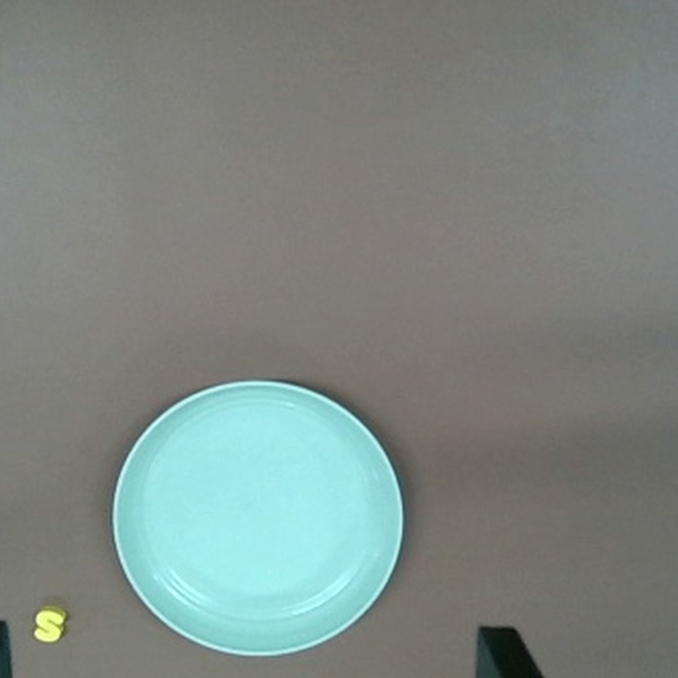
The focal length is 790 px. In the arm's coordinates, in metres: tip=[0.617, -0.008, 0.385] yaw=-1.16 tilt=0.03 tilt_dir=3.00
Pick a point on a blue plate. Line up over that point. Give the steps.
Blue plate: at (260, 501)
Spot straight below the gripper: (290, 364)
Gap right in the picture ≈ -0.023 m
Gap up in the picture ≈ -0.097 m
Picture right, in the arm's axes = (cos(yaw), sin(yaw)) = (cos(-1.16), sin(-1.16)) = (0.399, -0.917)
Picture up, in the arm's axes = (-sin(yaw), cos(yaw)) = (0.917, 0.399)
Move = gap right × picture right + gap up × picture up = -0.023 × (0.399, -0.917) + (-0.097) × (0.917, 0.399) = (-0.098, -0.018) m
New position = tip + move = (0.617, -0.008) + (-0.098, -0.018) = (0.519, -0.026) m
Length of the move = √((-0.098)² + (-0.018)²) = 0.100 m
Lined up to begin with (within 0.02 m)? 0.100 ≥ 0.02, so no
